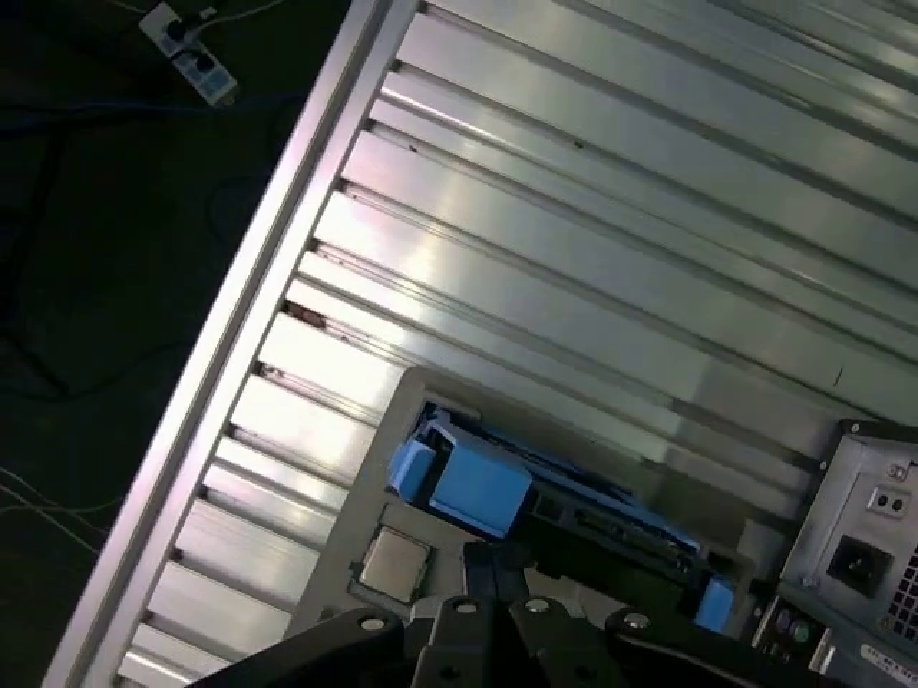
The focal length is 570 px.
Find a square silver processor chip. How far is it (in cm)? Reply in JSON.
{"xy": [396, 558], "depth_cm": 31.6}
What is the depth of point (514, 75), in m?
0.35
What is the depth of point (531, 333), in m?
0.34
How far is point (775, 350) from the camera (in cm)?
34.1
